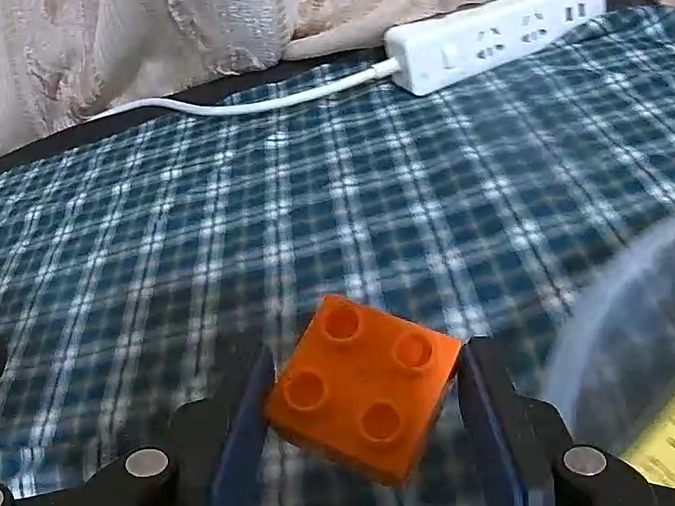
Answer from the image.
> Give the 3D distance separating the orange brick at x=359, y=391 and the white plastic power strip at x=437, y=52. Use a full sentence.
A string stretched from the orange brick at x=359, y=391 to the white plastic power strip at x=437, y=52 would measure 11.9 in.
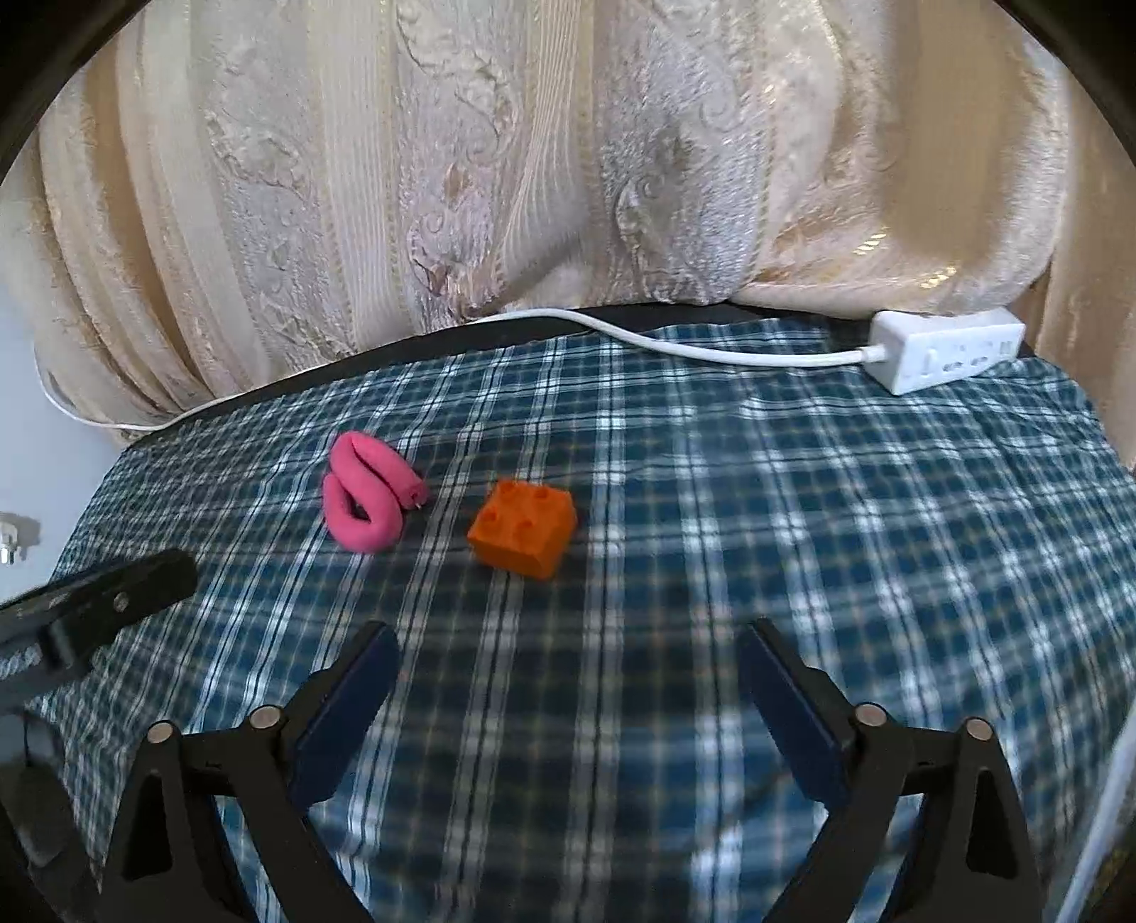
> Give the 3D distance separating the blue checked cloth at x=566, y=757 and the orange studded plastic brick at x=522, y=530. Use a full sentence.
A string stretched from the blue checked cloth at x=566, y=757 to the orange studded plastic brick at x=522, y=530 would measure 3.2 in.
